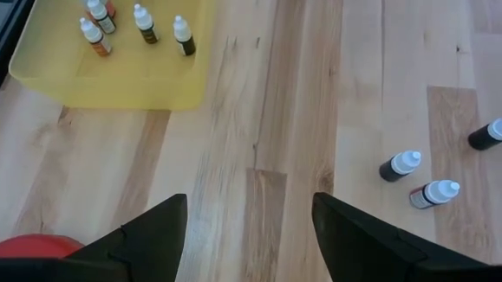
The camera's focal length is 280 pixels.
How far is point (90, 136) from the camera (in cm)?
30.7
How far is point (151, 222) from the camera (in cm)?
7.9
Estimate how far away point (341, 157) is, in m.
0.27
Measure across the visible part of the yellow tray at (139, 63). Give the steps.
True span ≈ 20.0 cm
Opposite edges: (13, 54), (209, 54)
Apparent span = 209 − 13 = 196 px
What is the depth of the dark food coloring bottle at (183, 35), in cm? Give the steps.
True span ≈ 4.4 cm
Opposite edges: (176, 17), (191, 54)
Apparent span = √((191 − 176)² + (54 − 17)²) = 40 px
Depth = focal length × true span / apparent span = 280 × 4.4 / 40 = 30.8 cm
